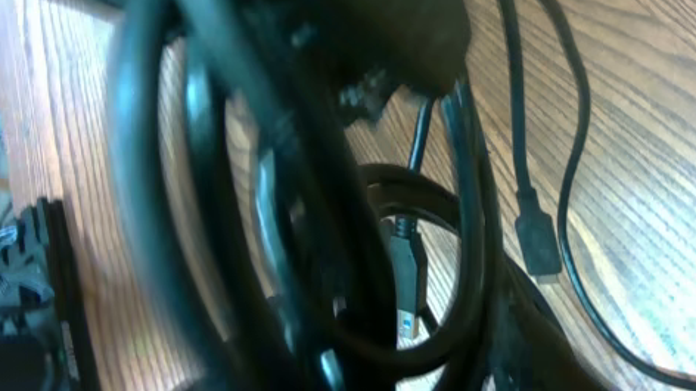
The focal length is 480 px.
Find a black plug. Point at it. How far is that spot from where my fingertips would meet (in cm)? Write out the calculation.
Where the fingertips would meet: pixel (409, 311), depth ≈ 9.5 cm
Black plug: pixel (534, 223), depth ≈ 29.8 cm
Forward = object depth - fingertip depth = 29.8 - 9.5 = 20.3 cm
Right of the fingertips ≈ 7.7 cm
Down from the fingertips ≈ 2.0 cm
Straight-line distance = √(forward² + right² + down²) = √(20.3² + 7.7² + 2.0²) = 21.8 cm
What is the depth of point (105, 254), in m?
0.412
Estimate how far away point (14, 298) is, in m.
0.393
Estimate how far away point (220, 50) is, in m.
0.061
